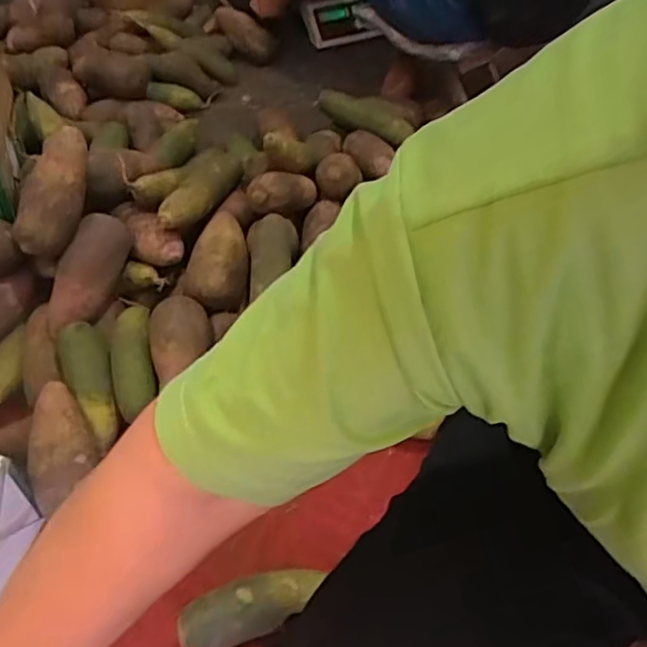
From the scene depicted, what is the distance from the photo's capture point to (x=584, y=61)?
205mm

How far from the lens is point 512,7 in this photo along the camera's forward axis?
3.630 ft

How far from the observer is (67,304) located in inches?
33.42

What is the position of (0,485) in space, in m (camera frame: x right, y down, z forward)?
(-0.344, 0.172, 0.687)

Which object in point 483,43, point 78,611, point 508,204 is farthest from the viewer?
point 483,43

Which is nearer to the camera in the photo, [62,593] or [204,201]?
[62,593]

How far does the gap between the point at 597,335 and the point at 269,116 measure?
3.476 ft

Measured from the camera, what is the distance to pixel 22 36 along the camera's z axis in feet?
4.662

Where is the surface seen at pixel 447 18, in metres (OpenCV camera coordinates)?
(0.209, -0.515, 1.069)

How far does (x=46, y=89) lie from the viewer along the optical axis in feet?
4.218

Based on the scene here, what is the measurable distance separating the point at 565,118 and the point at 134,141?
3.683 feet

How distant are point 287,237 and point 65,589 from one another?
64.4 cm

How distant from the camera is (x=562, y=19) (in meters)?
1.173

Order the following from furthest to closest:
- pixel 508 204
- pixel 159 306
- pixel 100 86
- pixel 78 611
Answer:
pixel 100 86 → pixel 159 306 → pixel 78 611 → pixel 508 204

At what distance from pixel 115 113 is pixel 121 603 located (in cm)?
105.7

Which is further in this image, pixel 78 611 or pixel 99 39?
pixel 99 39

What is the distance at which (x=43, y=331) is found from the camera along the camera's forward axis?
0.854 metres

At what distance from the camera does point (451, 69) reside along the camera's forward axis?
119.2cm

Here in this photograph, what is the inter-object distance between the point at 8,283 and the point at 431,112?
0.812m

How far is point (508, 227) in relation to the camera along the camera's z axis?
20.0 centimetres

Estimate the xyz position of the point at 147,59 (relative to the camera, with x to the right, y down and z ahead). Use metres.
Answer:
(-0.368, -0.554, 1.334)

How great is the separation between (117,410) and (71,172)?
0.314 metres

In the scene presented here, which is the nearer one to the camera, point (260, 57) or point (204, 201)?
point (204, 201)
